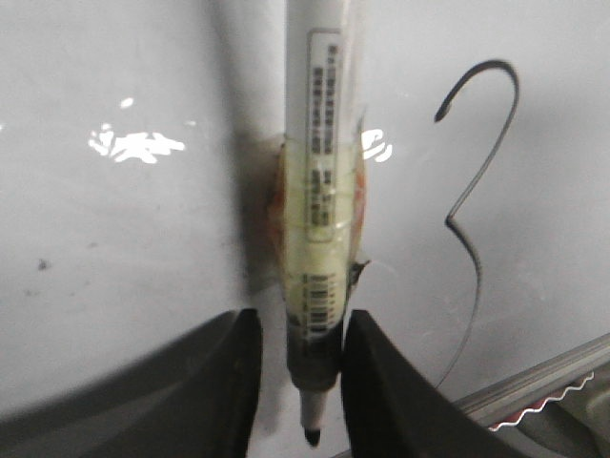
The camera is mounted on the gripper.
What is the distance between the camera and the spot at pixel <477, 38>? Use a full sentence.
In this image, the depth of the spot at pixel <477, 38> is roughly 153 millimeters.

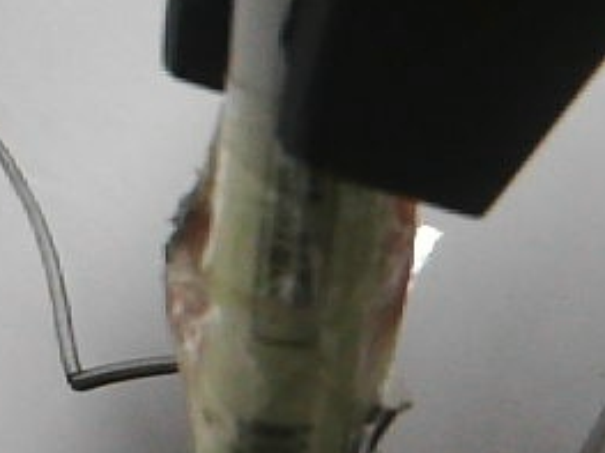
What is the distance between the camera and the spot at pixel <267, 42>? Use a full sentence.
In this image, the depth of the spot at pixel <267, 42> is roughly 95 millimeters.

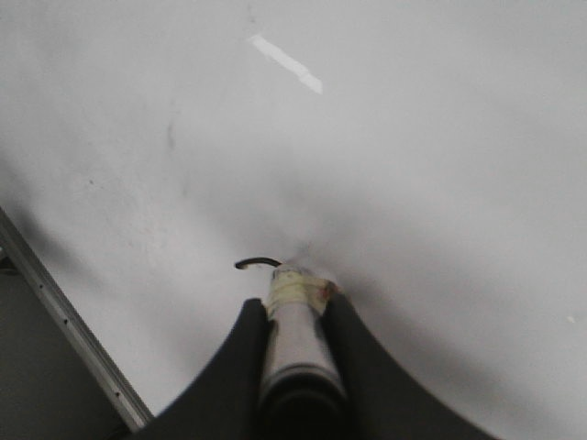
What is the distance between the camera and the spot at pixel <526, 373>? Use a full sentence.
In this image, the depth of the spot at pixel <526, 373> is roughly 155 millimeters.

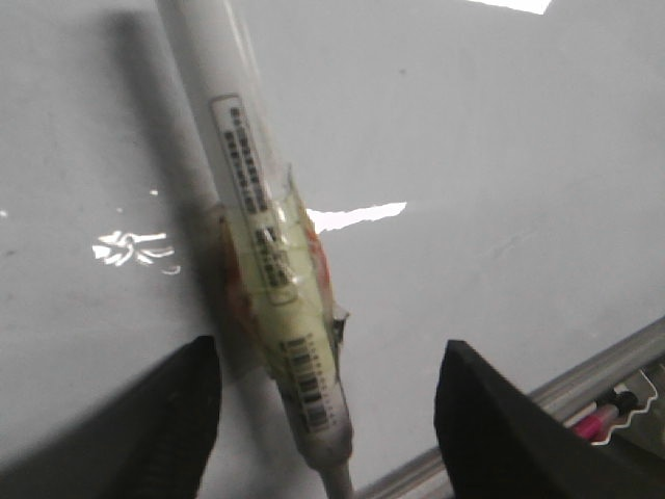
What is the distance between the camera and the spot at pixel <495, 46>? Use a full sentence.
In this image, the depth of the spot at pixel <495, 46> is roughly 196 millimeters.

